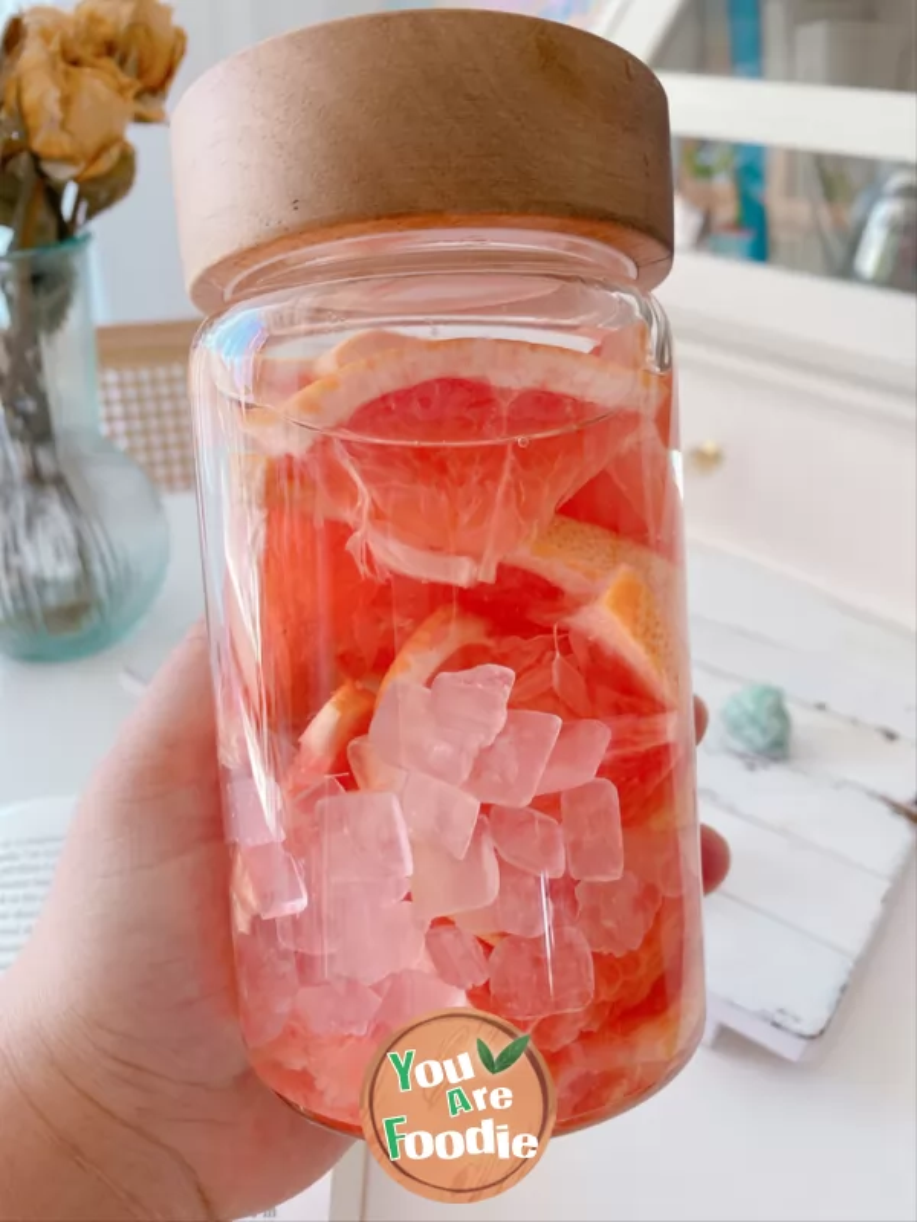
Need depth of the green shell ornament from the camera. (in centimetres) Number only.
45.9
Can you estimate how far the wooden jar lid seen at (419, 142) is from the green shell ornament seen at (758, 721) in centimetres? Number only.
23.6
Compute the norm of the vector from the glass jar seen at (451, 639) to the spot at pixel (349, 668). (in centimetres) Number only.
2.1
